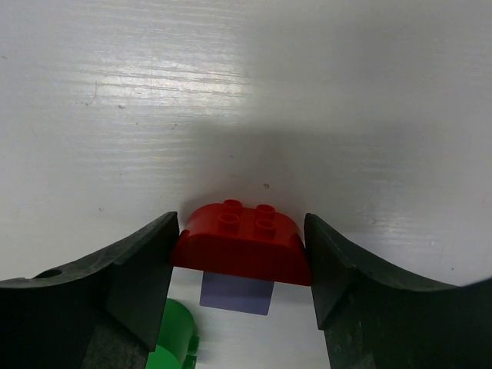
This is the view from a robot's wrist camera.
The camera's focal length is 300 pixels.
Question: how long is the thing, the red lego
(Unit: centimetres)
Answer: around 5.2 cm

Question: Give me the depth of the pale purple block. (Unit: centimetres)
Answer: around 13.7 cm

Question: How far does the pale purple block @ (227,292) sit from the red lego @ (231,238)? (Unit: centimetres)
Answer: around 3.1 cm

